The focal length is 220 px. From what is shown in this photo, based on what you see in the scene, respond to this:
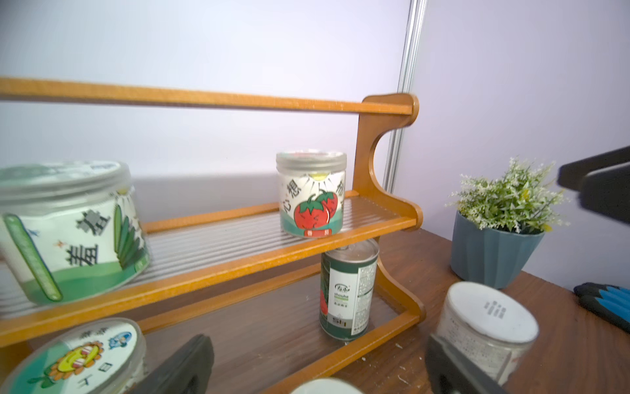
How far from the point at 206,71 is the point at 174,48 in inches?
2.00

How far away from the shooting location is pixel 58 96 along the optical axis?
13.7 cm

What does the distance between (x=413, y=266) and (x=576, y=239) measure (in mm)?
311

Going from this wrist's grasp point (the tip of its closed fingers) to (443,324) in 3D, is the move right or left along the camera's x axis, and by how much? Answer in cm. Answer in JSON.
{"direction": "right", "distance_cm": 15.6}

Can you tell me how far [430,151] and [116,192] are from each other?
706 mm

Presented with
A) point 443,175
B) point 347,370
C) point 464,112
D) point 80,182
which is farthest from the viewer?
point 443,175

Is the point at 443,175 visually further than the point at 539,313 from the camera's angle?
Yes

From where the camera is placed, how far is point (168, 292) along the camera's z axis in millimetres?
174

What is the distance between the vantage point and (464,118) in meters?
0.561

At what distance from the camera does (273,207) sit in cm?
33.3

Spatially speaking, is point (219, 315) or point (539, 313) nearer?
point (219, 315)

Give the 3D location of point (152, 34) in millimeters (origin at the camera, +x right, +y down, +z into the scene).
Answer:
(-247, -256, 336)

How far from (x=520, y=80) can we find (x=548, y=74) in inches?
1.57

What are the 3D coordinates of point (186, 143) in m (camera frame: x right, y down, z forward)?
(-0.239, -0.122, 0.411)

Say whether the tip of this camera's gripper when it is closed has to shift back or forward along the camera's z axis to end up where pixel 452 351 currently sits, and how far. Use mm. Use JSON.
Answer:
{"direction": "back", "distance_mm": 18}

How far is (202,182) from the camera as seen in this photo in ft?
1.465

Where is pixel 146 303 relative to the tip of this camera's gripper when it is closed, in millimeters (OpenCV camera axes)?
(-129, 13, 72)

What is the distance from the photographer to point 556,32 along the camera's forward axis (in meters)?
0.411

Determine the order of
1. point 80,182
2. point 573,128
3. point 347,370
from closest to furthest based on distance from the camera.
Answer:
point 80,182 < point 347,370 < point 573,128

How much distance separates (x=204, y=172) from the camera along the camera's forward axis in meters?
0.443

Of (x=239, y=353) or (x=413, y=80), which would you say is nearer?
(x=239, y=353)

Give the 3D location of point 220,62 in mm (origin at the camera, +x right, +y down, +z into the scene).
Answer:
(-170, -255, 398)

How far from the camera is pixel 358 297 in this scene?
27.1cm

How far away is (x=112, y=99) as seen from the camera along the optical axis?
0.149m

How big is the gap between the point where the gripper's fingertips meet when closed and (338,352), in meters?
0.217

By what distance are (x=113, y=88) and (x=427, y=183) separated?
0.717 metres

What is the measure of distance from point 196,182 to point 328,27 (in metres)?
0.428
